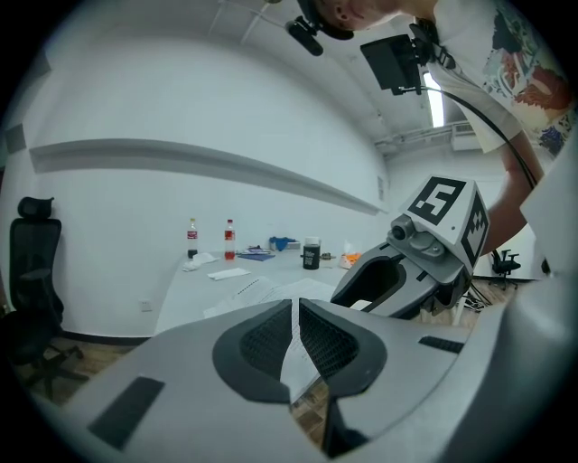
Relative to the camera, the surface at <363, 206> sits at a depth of 2.42 m.
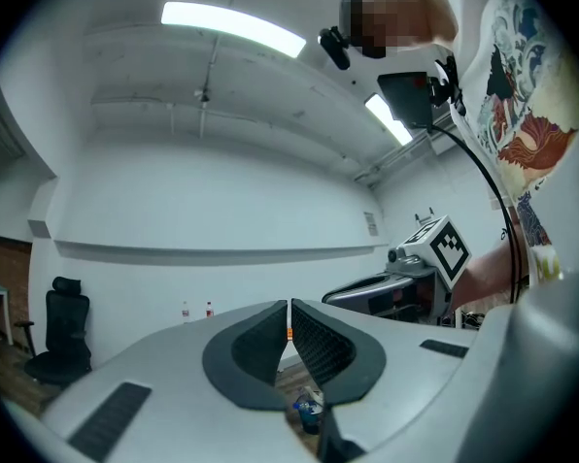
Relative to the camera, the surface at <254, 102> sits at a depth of 1.55 m.
